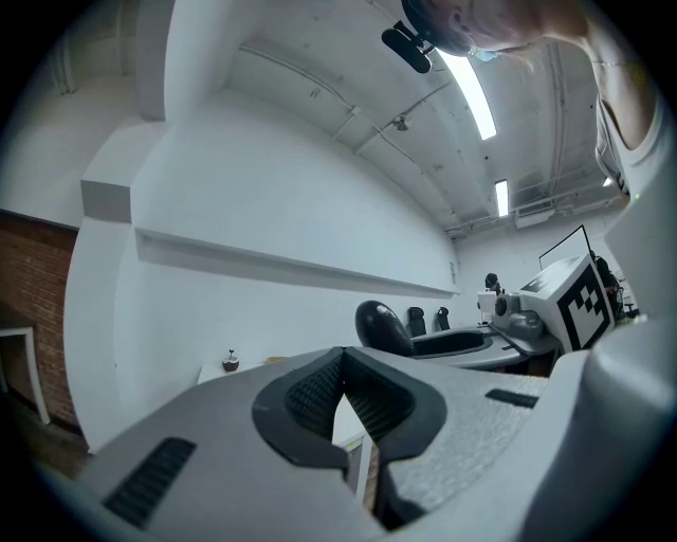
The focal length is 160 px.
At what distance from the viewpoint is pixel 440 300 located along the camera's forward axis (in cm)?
311.0

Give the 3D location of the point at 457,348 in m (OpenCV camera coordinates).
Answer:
(0.124, 0.084, 0.136)

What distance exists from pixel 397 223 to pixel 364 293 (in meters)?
1.201

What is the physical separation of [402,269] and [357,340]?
110.1 cm

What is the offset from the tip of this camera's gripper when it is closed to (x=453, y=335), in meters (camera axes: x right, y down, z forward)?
(0.116, 0.019, 0.036)

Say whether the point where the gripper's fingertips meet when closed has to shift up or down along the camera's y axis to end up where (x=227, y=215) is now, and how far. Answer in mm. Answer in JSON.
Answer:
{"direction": "up", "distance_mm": 406}

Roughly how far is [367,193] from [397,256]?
90.6cm

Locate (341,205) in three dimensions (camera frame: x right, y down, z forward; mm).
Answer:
(9, -644, 1562)

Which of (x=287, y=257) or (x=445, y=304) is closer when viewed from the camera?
(x=287, y=257)

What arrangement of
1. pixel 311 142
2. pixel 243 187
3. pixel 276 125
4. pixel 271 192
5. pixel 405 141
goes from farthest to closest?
pixel 405 141 > pixel 311 142 > pixel 276 125 > pixel 271 192 > pixel 243 187

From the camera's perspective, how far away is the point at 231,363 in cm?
74.8

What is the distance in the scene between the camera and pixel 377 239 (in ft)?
5.959

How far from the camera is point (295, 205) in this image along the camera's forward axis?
1233 millimetres

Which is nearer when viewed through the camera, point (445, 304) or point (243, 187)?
point (243, 187)

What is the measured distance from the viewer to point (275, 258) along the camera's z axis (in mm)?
1133

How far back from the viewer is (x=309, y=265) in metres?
1.289

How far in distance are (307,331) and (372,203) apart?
5.454 ft

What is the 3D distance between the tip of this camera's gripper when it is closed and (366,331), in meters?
0.029

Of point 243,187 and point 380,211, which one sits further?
point 380,211

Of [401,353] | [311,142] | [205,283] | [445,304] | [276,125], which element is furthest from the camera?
[445,304]

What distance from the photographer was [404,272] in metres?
2.057

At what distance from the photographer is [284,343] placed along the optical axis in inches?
43.52

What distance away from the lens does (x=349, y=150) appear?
1.902m

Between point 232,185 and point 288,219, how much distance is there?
485mm

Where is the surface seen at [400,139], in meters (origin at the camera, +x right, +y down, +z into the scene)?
(0.883, -1.909, 1.882)

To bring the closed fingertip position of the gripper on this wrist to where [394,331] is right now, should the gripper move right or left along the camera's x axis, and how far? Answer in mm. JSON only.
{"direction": "right", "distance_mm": 38}

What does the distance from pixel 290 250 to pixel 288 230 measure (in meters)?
0.160
